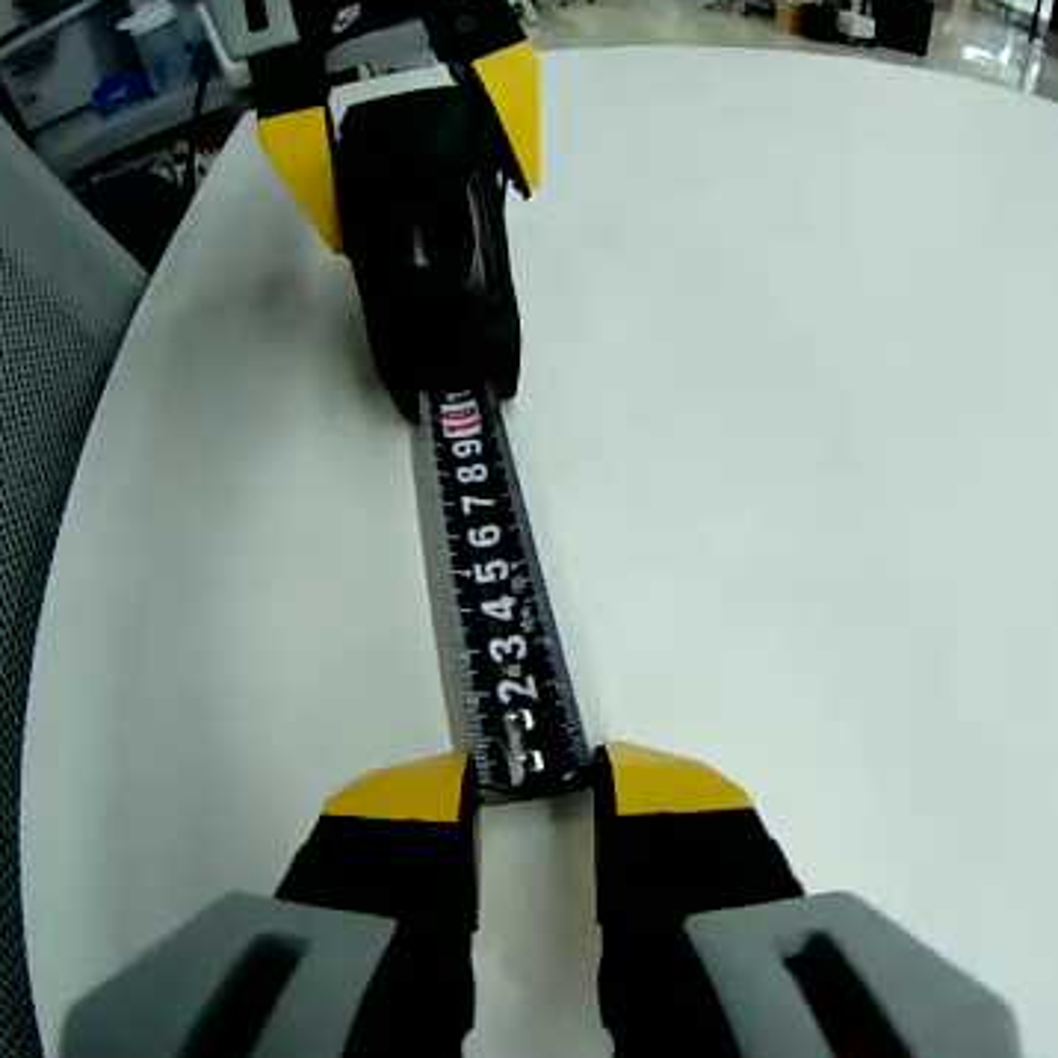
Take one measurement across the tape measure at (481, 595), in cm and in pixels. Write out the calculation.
Real span: about 2.5 cm
Opposite edges: (435, 608), (541, 580)
Apparent span = sqrt((541 - 435)^2 + (608 - 580)^2) = 110 px
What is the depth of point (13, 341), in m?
0.196
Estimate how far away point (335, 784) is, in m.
0.124
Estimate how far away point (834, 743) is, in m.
0.123
